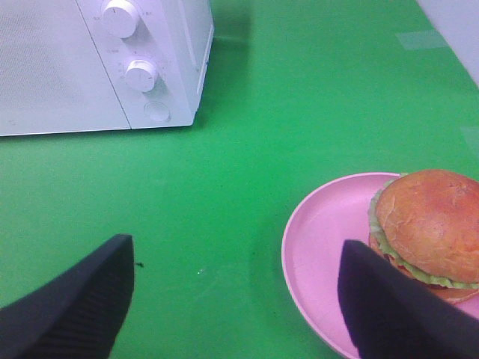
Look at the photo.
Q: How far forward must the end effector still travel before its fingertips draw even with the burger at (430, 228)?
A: 149 millimetres
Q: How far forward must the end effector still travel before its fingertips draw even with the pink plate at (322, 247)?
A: 227 millimetres
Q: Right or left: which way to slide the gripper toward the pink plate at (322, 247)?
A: Right
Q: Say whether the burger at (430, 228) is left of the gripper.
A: Nope
